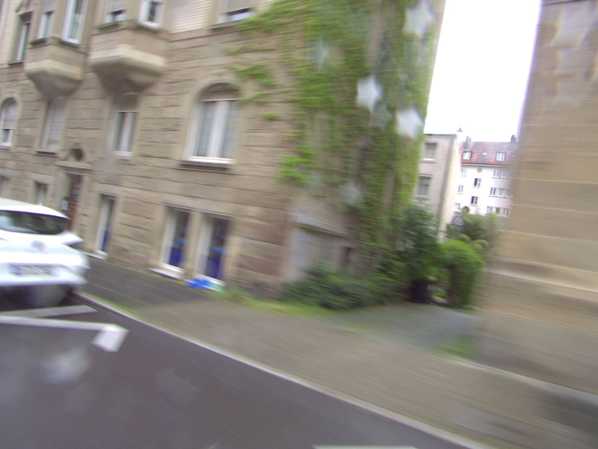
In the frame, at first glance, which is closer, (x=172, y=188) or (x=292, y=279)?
(x=292, y=279)

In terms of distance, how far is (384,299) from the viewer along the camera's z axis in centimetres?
1297

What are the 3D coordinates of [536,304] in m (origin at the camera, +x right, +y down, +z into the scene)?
(3.32, 1.07, 5.28)

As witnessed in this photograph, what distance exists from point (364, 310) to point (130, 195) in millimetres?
7280

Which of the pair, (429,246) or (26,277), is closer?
(26,277)

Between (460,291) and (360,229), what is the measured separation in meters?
11.9

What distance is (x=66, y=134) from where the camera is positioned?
38.7ft

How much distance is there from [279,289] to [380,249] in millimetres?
7264

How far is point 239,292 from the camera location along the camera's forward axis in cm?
758

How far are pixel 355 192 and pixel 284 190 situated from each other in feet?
14.6

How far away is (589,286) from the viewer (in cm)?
506

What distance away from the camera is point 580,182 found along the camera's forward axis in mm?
5249

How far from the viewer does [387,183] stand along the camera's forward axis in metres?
14.0

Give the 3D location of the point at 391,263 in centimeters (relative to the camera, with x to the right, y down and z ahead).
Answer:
(353, 147, 1430)

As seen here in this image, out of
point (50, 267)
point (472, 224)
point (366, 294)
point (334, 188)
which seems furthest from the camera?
point (472, 224)

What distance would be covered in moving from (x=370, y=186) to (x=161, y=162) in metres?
6.51

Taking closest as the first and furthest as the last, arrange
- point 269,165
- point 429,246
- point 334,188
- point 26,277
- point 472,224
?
1. point 26,277
2. point 269,165
3. point 334,188
4. point 429,246
5. point 472,224

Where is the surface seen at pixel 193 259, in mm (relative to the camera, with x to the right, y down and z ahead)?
(-2497, 794, 8573)

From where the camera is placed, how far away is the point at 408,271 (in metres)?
16.6

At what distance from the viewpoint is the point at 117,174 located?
10265mm

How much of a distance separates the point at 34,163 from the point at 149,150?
19.9ft

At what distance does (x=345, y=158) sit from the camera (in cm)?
1005

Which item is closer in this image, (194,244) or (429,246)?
(194,244)
